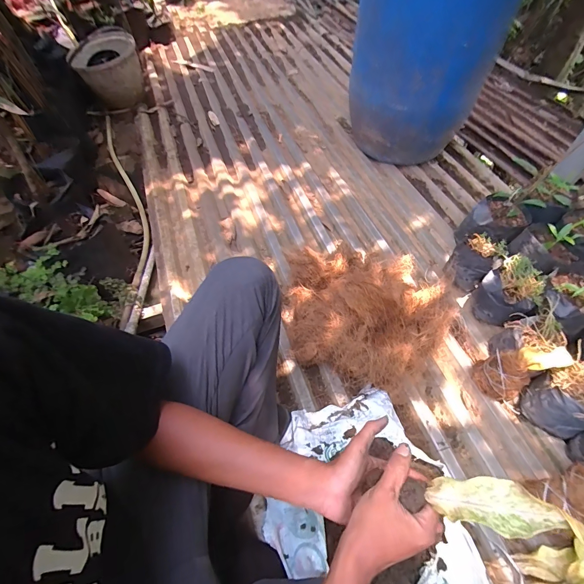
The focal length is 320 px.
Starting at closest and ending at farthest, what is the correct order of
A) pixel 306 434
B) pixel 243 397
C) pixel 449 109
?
pixel 243 397
pixel 306 434
pixel 449 109

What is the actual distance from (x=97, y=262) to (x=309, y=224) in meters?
0.646

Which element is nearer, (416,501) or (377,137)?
(416,501)

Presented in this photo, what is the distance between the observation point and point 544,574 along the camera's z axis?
1.897 feet

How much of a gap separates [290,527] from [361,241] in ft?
2.622

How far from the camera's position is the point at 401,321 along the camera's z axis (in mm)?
773

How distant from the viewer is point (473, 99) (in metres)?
1.027

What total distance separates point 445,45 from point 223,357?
1056 mm

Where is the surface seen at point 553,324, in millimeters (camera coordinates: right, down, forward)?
(613, 77, 750)

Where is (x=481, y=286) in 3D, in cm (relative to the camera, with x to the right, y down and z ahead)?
(50.6, -1.6, 85.3)

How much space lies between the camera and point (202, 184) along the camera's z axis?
1198 millimetres

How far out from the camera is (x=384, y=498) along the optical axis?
0.348 m

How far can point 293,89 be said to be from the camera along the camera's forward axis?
1.553 m

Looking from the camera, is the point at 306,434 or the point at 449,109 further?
the point at 449,109

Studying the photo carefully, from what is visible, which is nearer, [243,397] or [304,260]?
[243,397]

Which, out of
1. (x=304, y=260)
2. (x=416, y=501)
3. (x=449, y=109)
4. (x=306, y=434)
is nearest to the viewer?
(x=416, y=501)

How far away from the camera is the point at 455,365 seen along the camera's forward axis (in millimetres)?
811

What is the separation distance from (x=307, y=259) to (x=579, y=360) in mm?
647

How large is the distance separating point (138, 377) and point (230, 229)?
762 mm

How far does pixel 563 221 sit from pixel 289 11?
217.2cm

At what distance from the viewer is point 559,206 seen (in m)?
0.890

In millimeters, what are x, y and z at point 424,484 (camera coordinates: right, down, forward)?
(150, 218, 362)

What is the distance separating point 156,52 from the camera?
65.38 inches
